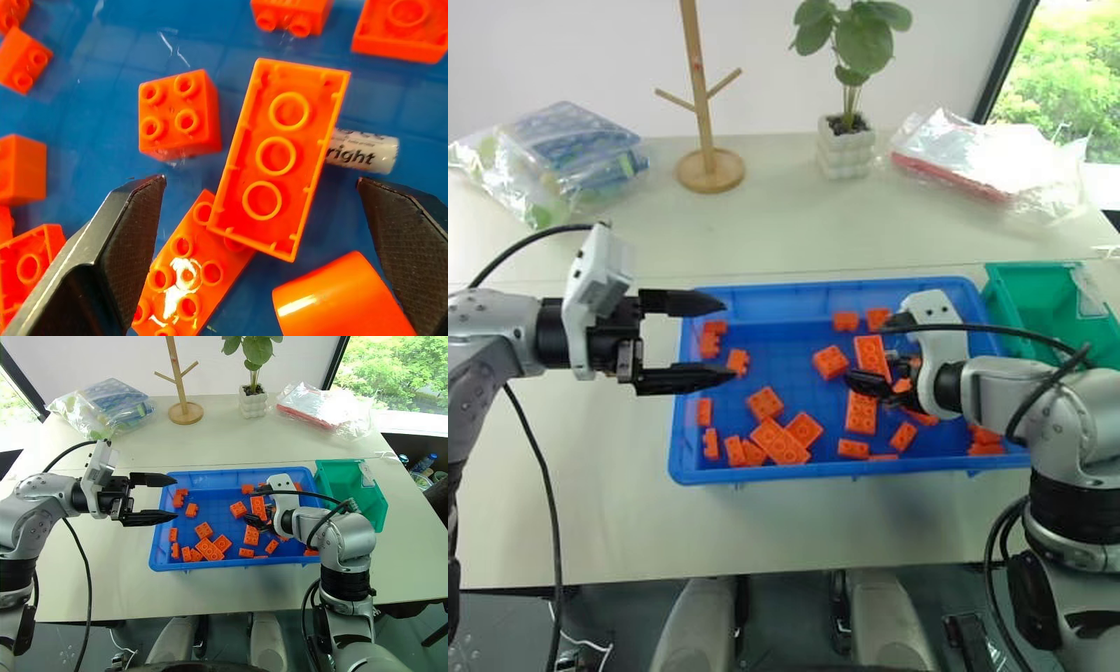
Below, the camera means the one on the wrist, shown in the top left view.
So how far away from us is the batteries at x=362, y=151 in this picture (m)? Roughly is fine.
0.10
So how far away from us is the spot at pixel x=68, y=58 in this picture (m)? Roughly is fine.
0.16
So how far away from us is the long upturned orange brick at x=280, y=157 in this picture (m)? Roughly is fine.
0.09
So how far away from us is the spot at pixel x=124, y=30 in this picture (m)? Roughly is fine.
0.16
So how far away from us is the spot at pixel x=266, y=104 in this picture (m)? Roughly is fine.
0.09
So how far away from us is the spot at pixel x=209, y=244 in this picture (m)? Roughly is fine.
0.10
